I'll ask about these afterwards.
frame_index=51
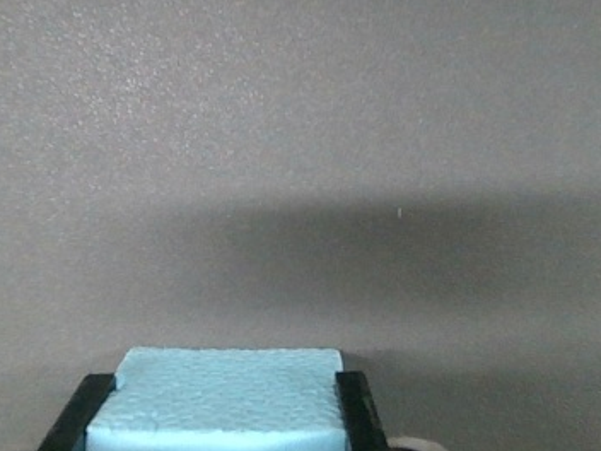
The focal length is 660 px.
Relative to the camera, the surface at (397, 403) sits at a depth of 18.6 centimeters.
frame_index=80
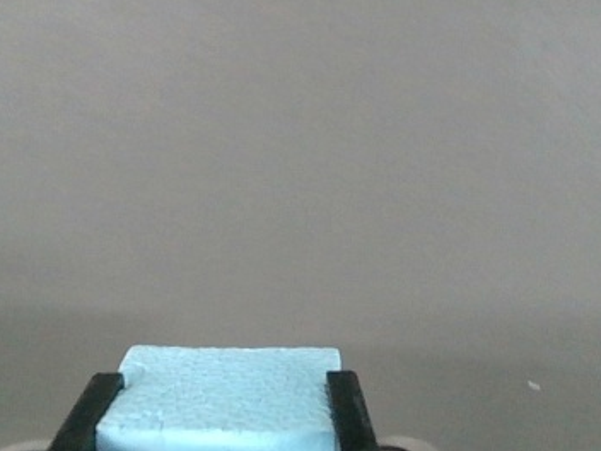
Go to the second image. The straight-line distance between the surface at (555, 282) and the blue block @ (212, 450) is 28.7 centimeters.
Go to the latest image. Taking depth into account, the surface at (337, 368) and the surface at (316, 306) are 20.8 centimeters apart.
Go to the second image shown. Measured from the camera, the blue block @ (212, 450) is 12.9 centimeters away.
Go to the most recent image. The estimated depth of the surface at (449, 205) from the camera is 36.4 centimeters.
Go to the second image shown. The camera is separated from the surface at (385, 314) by 37.1 centimeters.
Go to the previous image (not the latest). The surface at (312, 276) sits 18.2 centimeters from the camera.
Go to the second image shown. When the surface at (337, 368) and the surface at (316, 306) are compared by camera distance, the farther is the surface at (316, 306).
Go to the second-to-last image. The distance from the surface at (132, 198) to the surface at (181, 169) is 1.6 centimeters.
